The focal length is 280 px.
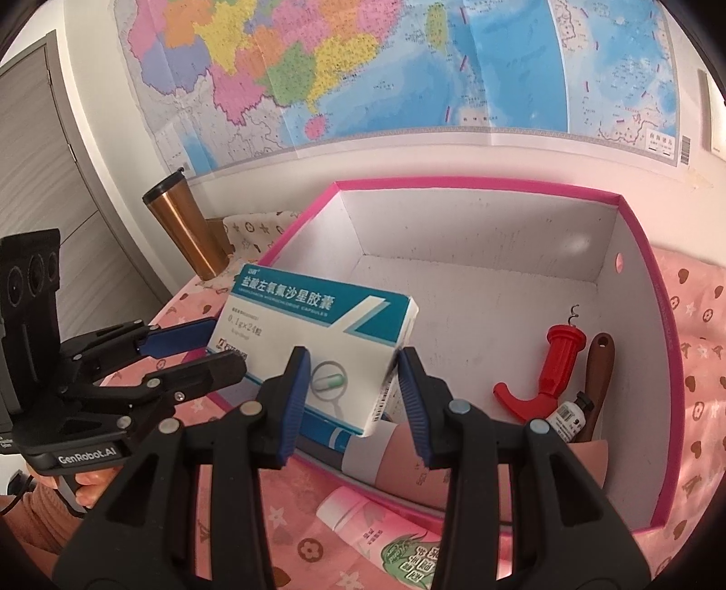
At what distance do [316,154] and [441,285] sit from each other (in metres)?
0.221

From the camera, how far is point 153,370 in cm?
31.5

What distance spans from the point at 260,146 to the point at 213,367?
34.9cm

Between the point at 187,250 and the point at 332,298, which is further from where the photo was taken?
the point at 187,250

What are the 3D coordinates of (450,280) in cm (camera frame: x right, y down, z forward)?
(10.4, -0.4, 28.1)

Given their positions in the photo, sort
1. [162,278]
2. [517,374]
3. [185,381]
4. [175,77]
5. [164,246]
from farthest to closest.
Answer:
[162,278] > [164,246] > [175,77] > [517,374] > [185,381]

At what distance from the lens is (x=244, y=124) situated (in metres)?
0.341

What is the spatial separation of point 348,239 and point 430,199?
0.110 m

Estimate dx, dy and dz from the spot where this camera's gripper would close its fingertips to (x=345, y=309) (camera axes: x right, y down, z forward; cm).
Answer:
(-0.4, -2.4, 0.3)

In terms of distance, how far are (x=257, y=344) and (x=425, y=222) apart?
205 millimetres

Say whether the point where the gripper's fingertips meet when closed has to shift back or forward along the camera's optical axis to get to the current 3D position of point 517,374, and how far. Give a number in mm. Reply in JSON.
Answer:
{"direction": "forward", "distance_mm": 56}

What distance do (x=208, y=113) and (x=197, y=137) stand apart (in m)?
0.073

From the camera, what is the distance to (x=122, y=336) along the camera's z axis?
0.133 meters

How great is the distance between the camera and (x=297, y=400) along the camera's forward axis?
0.292 ft

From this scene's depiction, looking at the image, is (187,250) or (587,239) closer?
(587,239)

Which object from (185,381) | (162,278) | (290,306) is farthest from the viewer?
(162,278)

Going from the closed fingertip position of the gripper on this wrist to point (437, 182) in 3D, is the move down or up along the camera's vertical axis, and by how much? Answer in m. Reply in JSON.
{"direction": "up", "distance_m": 0.130}

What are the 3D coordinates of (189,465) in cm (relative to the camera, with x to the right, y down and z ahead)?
(-4.8, 5.3, 5.9)

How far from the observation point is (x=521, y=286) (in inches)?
9.63

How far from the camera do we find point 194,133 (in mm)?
408

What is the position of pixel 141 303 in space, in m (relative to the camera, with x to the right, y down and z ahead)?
(-1.094, 0.102, 1.148)

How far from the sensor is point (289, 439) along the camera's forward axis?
73mm

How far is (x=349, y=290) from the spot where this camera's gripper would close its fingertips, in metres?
0.034

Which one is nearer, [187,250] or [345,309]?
[345,309]

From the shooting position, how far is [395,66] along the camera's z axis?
202 millimetres

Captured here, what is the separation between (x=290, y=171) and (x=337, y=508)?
1.279ft

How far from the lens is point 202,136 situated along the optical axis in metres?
0.404
